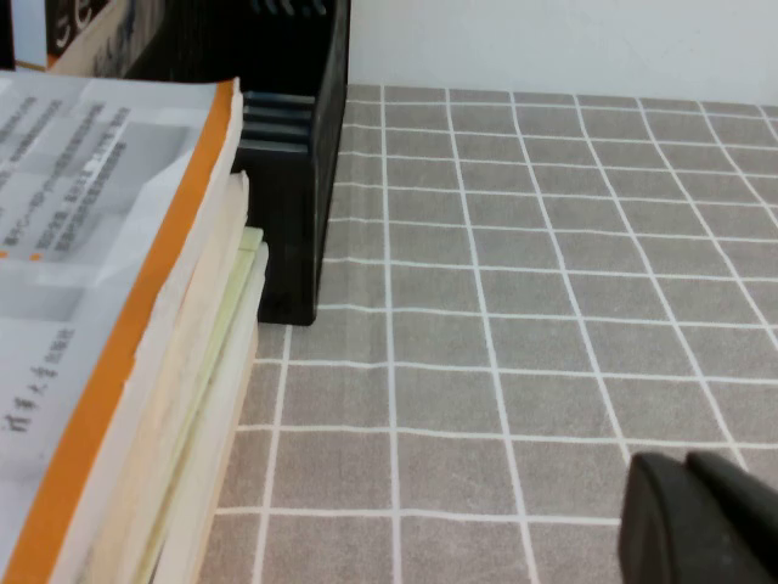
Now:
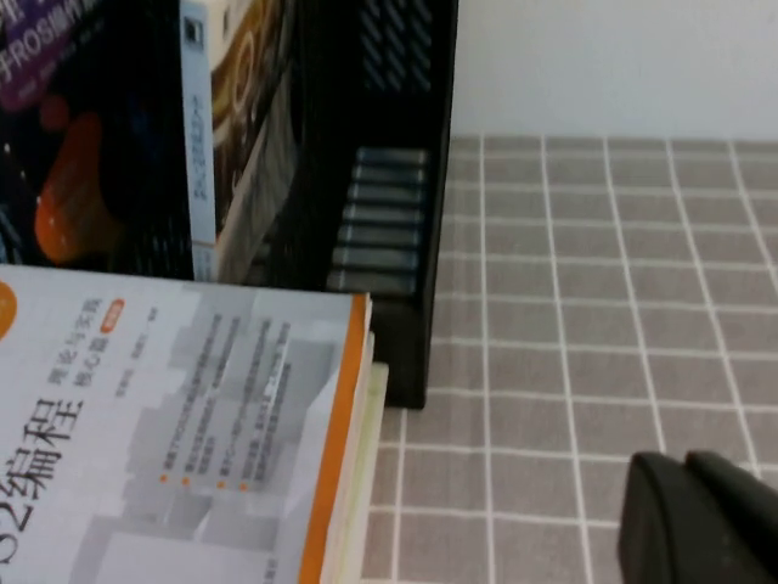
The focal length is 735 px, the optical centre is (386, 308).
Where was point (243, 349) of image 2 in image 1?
[59, 128]
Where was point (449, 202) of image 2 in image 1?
[347, 139]
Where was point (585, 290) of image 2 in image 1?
[498, 218]
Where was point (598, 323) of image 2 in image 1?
[514, 246]
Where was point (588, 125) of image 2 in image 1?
[494, 83]
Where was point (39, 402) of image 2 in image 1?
out of view
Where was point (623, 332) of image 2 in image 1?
[541, 254]
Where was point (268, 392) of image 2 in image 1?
[89, 167]
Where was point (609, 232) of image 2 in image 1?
[520, 170]
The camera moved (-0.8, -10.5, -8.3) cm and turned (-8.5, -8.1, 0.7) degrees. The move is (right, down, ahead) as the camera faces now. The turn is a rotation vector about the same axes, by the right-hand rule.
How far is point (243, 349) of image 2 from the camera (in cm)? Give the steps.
Match in image 1: (59, 128)
Lens distortion: small
Without the rotation = (59, 128) rotated by (8.5, 8.1, -0.7) degrees = (162, 23)
Parallax in y = 23 - 349 = -326 px
Pixels from centre = 23 - 308 = -285 px
Depth = (focal length * move down - pixels from centre * move ahead) / parallax = (735 * (-10.5) - (-285) * (-8.3)) / (-326) = (-7717.5 - 2365.5) / (-326) = -10083 / (-326) = 30.9 cm
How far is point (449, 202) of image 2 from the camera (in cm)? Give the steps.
Match in image 1: (347, 139)
Lens distortion: small
Without the rotation = (347, 139) rotated by (8.5, 8.1, -0.7) degrees = (449, 18)
Parallax in y = 18 - 202 = -184 px
Pixels from centre = 18 - 308 = -290 px
Depth = (focal length * move down - pixels from centre * move ahead) / parallax = (735 * (-10.5) - (-290) * (-8.3)) / (-184) = (-7717.5 - 2407) / (-184) = -10124.5 / (-184) = 55.0 cm
